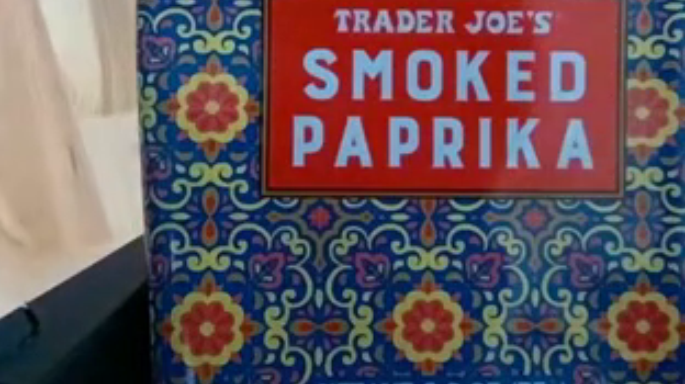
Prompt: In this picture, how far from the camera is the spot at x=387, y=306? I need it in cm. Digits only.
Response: 7.4

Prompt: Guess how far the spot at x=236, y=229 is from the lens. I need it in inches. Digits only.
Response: 2.9

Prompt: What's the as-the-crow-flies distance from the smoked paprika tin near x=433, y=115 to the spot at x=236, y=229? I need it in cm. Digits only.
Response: 2.3

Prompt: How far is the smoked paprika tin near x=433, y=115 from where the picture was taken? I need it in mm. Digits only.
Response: 73

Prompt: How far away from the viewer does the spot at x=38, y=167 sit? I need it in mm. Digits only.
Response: 261

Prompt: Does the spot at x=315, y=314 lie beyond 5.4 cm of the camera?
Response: Yep

